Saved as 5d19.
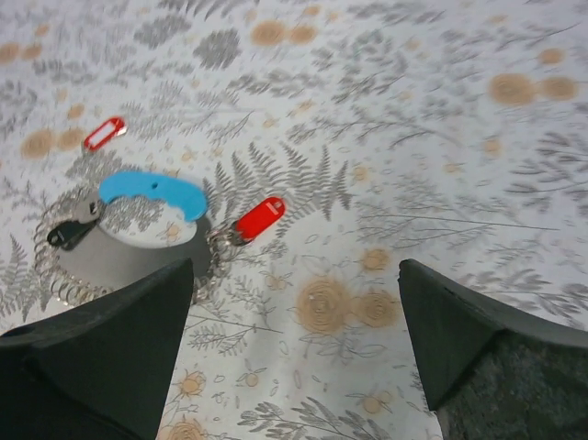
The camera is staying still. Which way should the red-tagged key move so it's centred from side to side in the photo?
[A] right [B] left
[A] right
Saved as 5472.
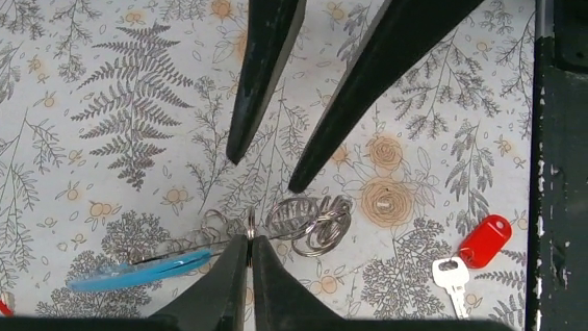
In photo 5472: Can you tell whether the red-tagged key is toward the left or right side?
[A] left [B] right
[B] right
